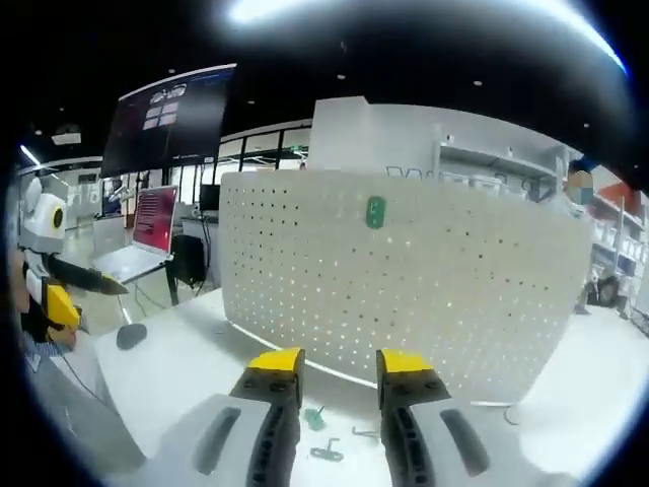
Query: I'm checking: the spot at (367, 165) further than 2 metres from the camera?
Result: Yep
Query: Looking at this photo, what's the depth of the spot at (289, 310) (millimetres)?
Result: 386 millimetres
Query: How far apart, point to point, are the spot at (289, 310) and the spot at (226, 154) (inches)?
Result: 213.0 inches
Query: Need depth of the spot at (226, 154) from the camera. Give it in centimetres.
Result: 441.8 centimetres
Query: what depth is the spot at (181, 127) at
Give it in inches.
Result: 17.8 inches
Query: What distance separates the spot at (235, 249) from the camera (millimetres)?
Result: 418 millimetres
